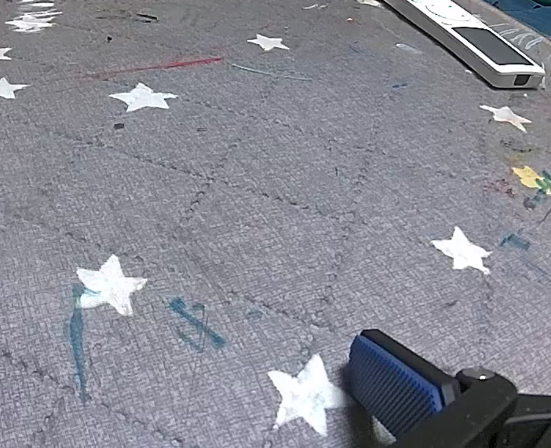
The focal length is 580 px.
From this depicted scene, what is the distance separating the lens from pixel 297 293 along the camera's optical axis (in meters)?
0.181

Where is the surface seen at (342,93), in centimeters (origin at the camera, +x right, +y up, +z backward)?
(3.5, 6.5, -29.1)

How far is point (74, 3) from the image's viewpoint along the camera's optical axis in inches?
13.95

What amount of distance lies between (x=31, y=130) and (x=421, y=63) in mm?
231

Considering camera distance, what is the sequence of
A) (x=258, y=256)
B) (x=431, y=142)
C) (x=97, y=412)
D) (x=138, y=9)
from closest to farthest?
(x=97, y=412) → (x=258, y=256) → (x=431, y=142) → (x=138, y=9)

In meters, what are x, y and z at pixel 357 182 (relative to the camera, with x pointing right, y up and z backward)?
(0.033, 0.016, -0.232)

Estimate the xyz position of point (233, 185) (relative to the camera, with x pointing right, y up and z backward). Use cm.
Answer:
(-1.6, 1.5, -22.0)

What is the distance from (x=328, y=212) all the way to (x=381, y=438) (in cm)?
9.2

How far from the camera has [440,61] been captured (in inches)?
13.64

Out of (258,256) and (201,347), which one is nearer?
(201,347)

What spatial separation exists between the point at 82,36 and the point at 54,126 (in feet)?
0.338

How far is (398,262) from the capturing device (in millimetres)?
199

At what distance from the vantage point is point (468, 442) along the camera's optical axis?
0.073 meters

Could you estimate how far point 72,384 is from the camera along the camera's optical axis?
143 millimetres

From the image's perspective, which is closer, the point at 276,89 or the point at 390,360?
the point at 390,360

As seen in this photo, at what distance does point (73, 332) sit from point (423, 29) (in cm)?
32.3

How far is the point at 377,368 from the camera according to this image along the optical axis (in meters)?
0.123

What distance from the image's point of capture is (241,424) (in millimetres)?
143

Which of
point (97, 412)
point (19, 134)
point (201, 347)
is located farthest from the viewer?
point (19, 134)

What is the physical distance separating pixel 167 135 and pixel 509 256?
14.7cm

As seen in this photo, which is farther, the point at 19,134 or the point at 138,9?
the point at 138,9

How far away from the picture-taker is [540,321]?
7.31 inches
